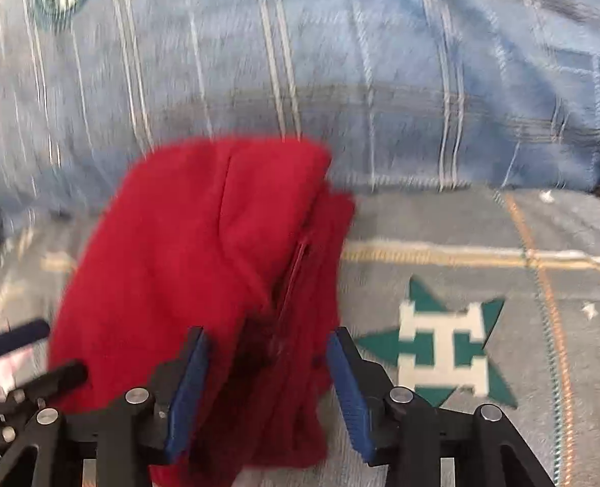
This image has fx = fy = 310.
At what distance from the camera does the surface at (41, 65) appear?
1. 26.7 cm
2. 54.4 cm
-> 1. 26.7 cm
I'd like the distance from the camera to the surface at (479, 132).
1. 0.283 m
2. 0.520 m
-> 1. 0.283 m
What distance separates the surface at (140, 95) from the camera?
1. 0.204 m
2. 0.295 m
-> 2. 0.295 m
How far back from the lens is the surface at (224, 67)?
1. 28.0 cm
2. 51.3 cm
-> 1. 28.0 cm
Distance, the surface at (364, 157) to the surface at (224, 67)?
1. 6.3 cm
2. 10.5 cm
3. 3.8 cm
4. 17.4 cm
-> 4. 17.4 cm
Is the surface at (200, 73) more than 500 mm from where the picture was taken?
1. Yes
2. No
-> 2. No
